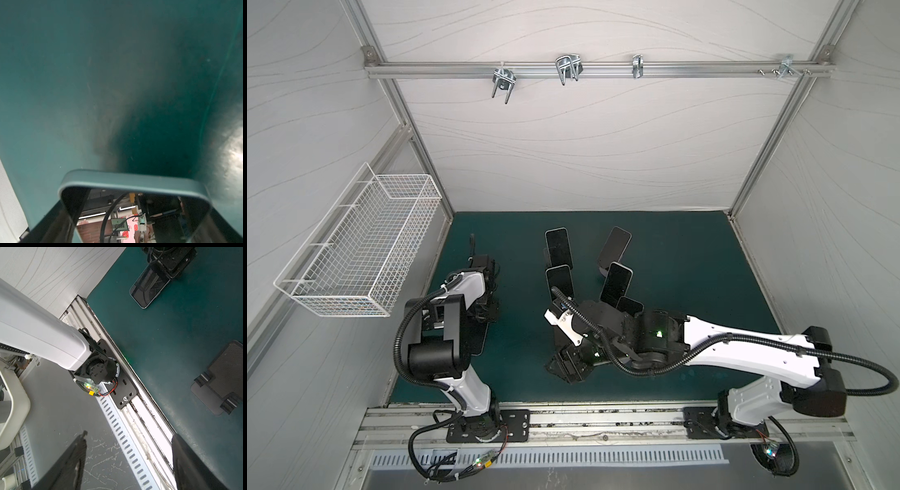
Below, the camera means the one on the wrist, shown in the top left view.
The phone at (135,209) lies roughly 1.0 cm from the fingertips.
